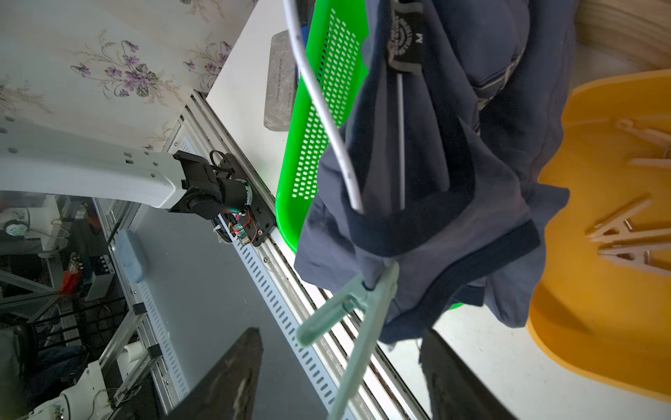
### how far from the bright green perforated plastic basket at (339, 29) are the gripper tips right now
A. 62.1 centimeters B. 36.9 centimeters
B

